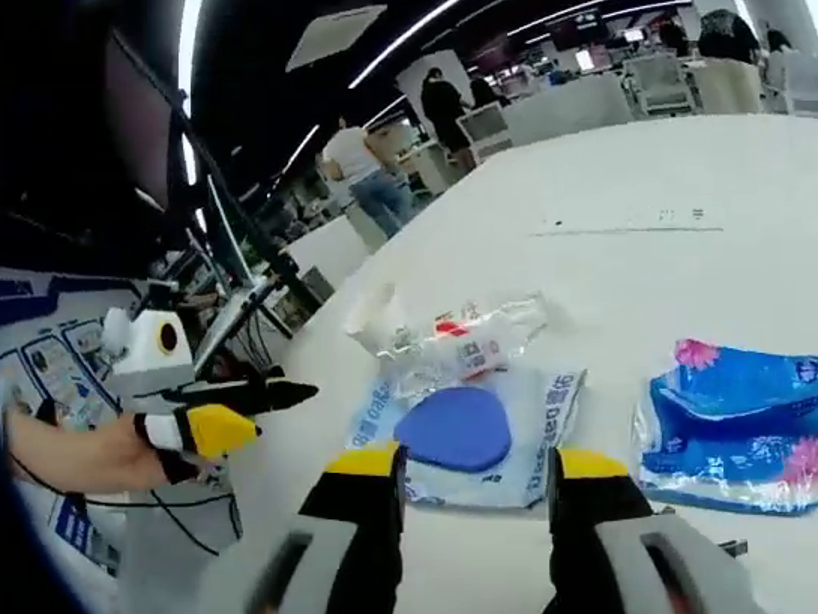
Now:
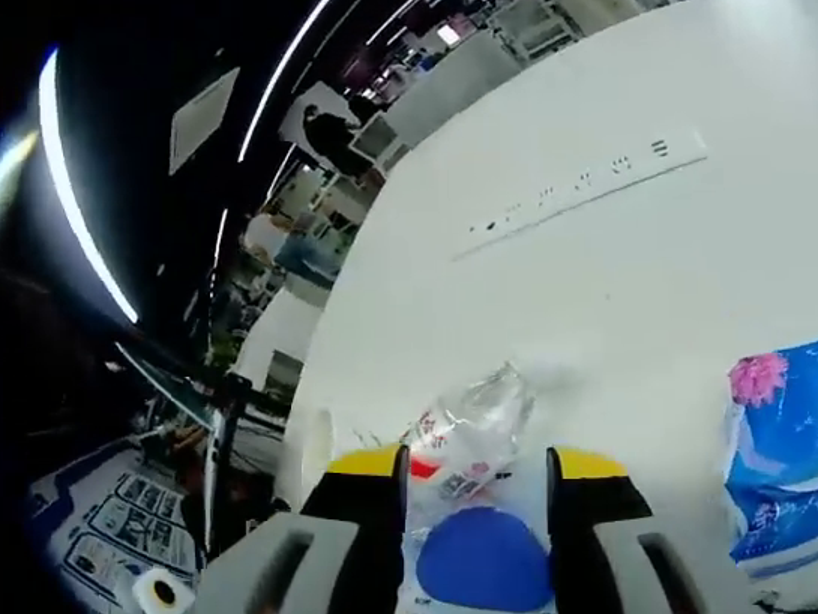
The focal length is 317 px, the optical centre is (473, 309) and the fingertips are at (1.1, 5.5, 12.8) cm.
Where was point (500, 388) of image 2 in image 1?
[528, 304]
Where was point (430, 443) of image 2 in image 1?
[468, 316]
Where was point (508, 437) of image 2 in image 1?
[519, 343]
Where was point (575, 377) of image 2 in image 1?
[574, 326]
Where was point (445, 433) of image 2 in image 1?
[482, 314]
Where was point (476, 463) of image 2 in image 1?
[493, 341]
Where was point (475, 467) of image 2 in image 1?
[490, 344]
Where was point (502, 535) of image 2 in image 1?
[484, 411]
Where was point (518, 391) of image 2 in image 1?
[539, 313]
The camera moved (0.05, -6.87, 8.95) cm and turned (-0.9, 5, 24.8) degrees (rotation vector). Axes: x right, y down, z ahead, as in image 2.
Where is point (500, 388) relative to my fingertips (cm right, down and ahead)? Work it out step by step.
Match in image 1: (528, 304)
Lens distortion: small
Corrected for the turn = (528, 304) rotated by (0.9, -5, -24.8) degrees = (493, 283)
Disparity in y = 283 − 388 = -105 px
Pixels from centre = 283 − 309 = -26 px
Depth = (focal length × move down − pixels from centre × move ahead) / disparity = (317 × (-6.87) − (-26) × 8.95) / (-105) = (-2177.79 − (-232.7)) / (-105) = -1945.09 / (-105) = 18.5 cm
Right of the camera = (x − centre x) × depth / focal length = (500 − 473) × 18.5 / 317 = 1.6 cm
Down from the camera = (y − centre y) × depth / focal length = (388 − 309) × 18.5 / 317 = 4.6 cm
Offset = (right, down, depth) − fingertips = (1.6, 4.6, 18.5) − (1.1, 5.5, 12.8) = (0.5, -0.9, 5.7) cm
Is that point where the fingertips would close? no
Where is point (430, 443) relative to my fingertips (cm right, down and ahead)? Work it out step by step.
Match in image 1: (468, 316)
Lens distortion: too large to triangulate
Depth ≈ 17.1 cm
Right of the camera ≈ -2.5 cm
Down from the camera ≈ 7.8 cm
Offset = (right, down, depth) − fingertips = (-2.5, 7.8, 17.1) − (1.1, 5.5, 12.8) = (-3.6, 2.3, 4.3) cm
Is that point where the fingertips would close? no
